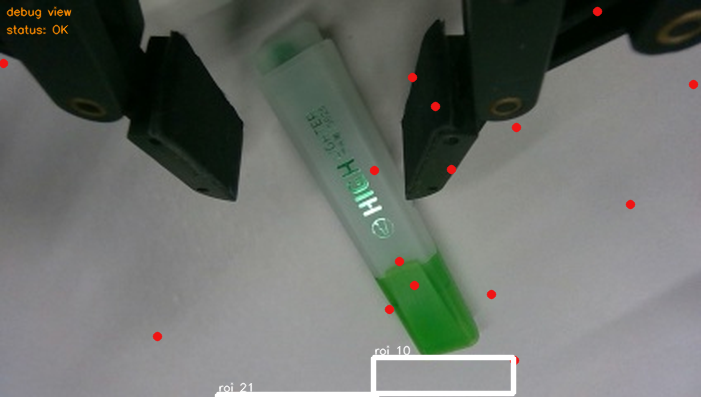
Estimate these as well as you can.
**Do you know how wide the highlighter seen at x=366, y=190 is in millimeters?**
23

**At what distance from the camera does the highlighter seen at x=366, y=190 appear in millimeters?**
111

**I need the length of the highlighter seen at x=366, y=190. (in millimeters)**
119

